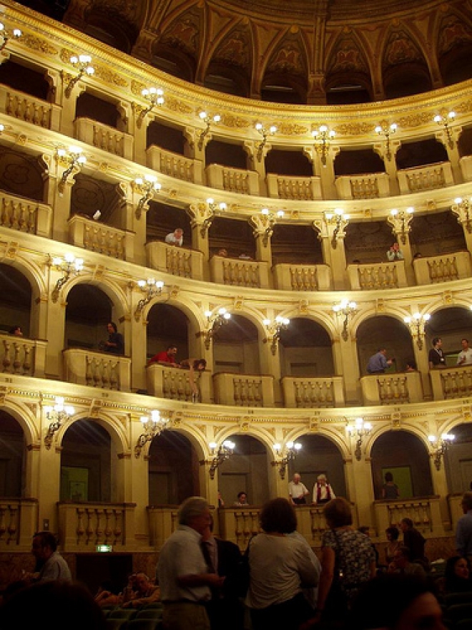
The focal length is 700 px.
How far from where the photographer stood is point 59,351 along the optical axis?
18141 mm

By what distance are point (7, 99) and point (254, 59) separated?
10081mm

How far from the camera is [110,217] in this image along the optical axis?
2277cm

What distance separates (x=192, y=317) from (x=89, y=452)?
17.0 ft

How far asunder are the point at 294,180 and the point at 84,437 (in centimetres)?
1126

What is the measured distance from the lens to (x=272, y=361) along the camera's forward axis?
22.1 metres

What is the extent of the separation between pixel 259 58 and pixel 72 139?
29.8 feet

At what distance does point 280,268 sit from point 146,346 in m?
5.12

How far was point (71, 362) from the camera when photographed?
17969mm

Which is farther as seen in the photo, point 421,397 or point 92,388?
point 421,397

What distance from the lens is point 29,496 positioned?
53.6ft

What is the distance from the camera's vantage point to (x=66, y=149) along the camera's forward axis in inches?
804

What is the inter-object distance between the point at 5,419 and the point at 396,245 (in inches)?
534

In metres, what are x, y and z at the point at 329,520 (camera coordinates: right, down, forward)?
(0.82, 1.80, 6.16)

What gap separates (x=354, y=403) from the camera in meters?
21.8

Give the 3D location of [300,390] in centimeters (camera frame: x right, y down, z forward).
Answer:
(200, 233, 2169)

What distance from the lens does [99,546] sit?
16.6 meters

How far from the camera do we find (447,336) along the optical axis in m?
24.6

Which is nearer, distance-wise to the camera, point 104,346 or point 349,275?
point 104,346

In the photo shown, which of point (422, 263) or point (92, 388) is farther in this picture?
point (422, 263)

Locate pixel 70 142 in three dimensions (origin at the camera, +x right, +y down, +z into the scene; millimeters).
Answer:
(-4821, -5009, 20484)
